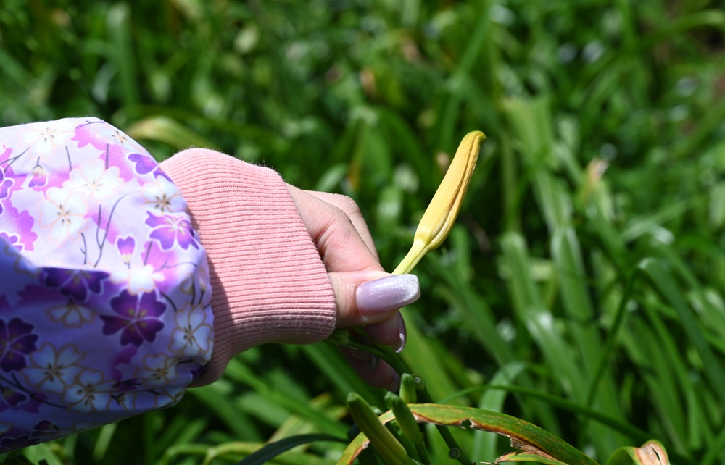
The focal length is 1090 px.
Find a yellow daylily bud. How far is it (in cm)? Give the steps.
Location: (444, 202)
Opposite edges: (409, 271), (480, 131)
Span in the image = sqrt((480 - 409)^2 + (271 - 131)^2) = 157 px
Physical span: about 6.8 cm
Distance from the camera = focal length * physical span / span in the image = 1090 * 6.8 / 157 = 47.2 cm
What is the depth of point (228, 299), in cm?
43.5
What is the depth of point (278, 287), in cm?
44.0
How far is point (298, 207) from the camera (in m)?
0.471
